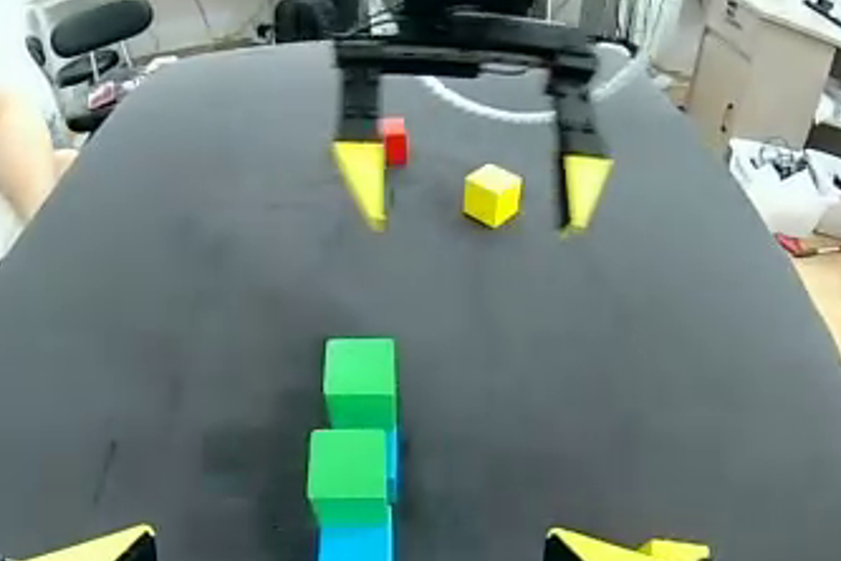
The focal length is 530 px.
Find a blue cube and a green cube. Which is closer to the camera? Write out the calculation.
Blue cube: at (354, 557), depth ≈ 20.5 cm
Green cube: at (359, 367), depth ≈ 23.2 cm
Compare the depths: 20.5 < 23.2
Closer: blue cube
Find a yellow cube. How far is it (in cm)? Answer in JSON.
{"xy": [493, 190], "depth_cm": 34.9}
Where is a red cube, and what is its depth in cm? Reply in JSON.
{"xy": [400, 142], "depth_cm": 41.6}
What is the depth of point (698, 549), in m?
0.185
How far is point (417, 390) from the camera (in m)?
0.291
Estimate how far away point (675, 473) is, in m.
0.241
